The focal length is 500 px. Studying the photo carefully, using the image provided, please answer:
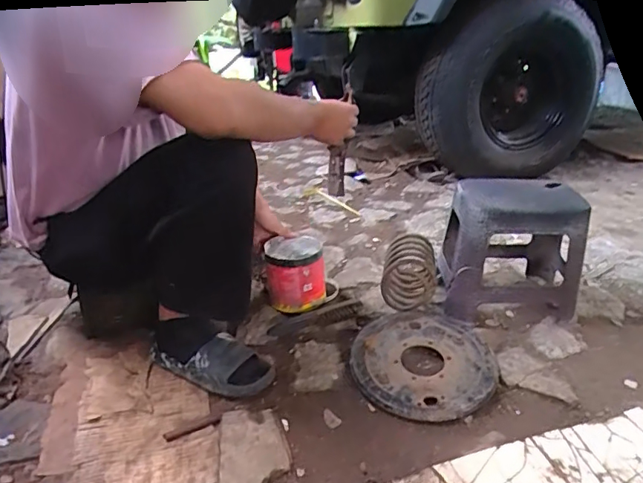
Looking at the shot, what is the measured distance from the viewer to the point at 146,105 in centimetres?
80.3

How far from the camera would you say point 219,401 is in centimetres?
100.8

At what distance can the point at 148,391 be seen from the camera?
1.023 meters

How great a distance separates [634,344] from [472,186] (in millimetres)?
505

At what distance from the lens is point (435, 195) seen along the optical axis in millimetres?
1931

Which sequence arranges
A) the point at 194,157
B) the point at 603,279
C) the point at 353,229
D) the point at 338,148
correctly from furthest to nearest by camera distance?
1. the point at 353,229
2. the point at 603,279
3. the point at 338,148
4. the point at 194,157

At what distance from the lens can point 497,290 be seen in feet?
3.887

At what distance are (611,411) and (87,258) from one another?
105.4cm

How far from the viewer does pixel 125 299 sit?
108.7 cm

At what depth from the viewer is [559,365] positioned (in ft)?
3.467

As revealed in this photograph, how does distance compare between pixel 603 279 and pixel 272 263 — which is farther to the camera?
pixel 603 279

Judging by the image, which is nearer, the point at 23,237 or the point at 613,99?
the point at 23,237

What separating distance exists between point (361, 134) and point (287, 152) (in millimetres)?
509

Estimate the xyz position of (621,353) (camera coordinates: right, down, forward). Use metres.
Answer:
(0.658, 0.245, 1.104)

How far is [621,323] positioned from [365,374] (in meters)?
0.666

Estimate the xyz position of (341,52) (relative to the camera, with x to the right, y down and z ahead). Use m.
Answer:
(0.070, -0.649, 1.731)

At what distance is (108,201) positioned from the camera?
3.103ft

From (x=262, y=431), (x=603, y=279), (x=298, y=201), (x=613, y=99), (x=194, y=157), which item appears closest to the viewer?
(x=194, y=157)

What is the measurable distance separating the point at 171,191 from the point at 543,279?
39.75 inches

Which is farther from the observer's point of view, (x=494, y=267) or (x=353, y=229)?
(x=353, y=229)

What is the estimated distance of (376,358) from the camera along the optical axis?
1.092 metres

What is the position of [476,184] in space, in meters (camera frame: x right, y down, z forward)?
(0.366, -0.134, 1.191)

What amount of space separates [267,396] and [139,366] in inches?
11.25
